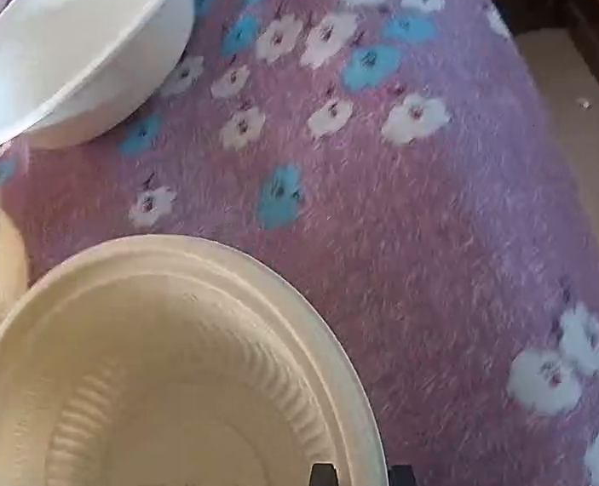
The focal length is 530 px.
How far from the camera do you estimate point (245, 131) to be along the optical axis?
0.203 m

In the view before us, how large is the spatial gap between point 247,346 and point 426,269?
0.177 feet

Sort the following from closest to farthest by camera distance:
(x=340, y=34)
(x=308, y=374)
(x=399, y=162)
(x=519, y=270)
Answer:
(x=308, y=374) < (x=519, y=270) < (x=399, y=162) < (x=340, y=34)

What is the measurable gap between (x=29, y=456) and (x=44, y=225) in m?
0.118

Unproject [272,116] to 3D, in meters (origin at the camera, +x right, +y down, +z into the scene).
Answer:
(-0.011, -0.049, 0.198)

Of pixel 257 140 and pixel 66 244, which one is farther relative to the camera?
pixel 66 244

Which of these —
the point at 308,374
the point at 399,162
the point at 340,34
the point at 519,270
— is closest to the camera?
the point at 308,374

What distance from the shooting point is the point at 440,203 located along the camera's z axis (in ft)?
0.490

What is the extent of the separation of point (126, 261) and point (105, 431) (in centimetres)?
6.2

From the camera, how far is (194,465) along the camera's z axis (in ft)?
0.477

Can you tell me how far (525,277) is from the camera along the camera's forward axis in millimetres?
133

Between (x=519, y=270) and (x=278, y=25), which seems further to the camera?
(x=278, y=25)

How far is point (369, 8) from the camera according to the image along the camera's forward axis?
0.193 meters

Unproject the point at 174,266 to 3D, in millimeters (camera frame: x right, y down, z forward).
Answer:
(-33, 6, 135)

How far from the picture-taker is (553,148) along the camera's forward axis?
164mm

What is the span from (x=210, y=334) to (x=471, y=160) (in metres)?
0.093

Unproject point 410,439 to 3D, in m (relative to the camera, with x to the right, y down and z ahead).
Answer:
(0.029, 0.051, 0.126)

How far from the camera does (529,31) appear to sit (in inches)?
42.72

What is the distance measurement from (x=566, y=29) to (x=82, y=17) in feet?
3.754

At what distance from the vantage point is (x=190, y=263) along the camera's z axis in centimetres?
13.2

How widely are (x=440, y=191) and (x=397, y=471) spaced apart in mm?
83

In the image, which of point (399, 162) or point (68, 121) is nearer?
point (399, 162)

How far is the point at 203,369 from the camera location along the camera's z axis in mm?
151
